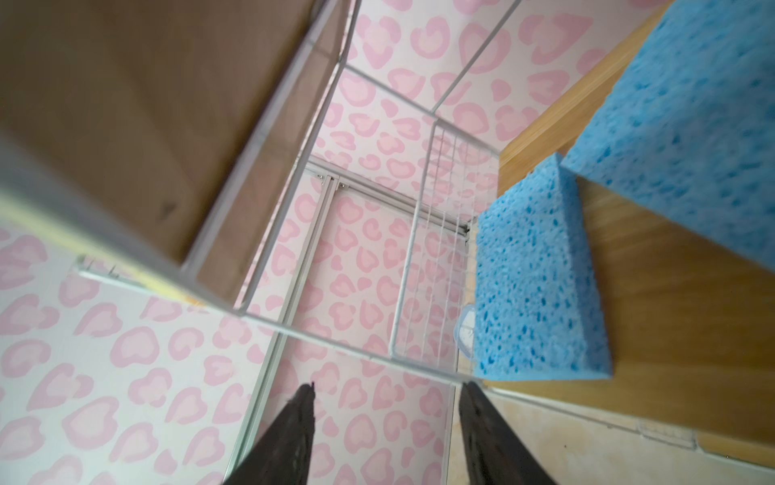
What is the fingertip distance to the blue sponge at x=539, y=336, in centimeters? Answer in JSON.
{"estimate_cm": 9.3}
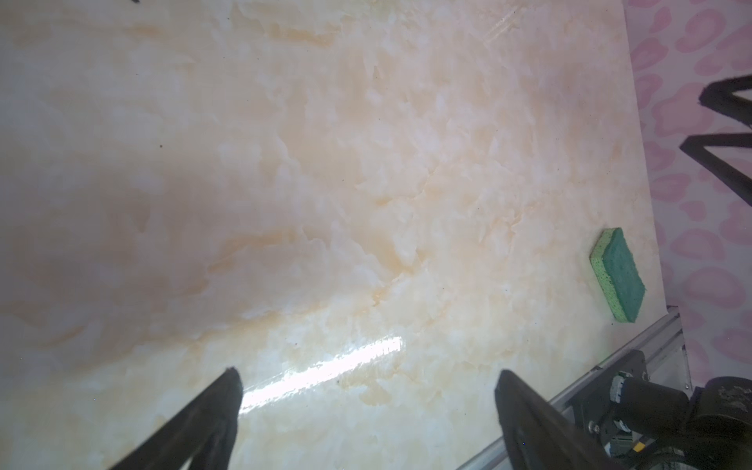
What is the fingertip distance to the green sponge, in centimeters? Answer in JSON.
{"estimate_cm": 44.9}
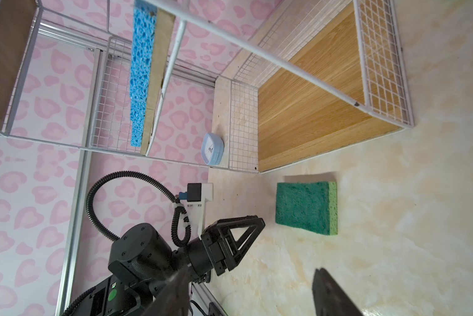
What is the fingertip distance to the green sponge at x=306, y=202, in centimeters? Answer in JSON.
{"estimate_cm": 24.5}
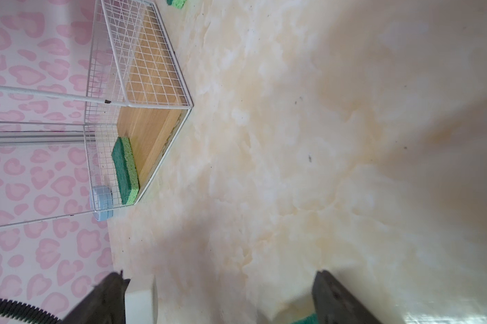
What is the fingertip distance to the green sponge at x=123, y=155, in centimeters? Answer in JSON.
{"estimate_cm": 41.3}
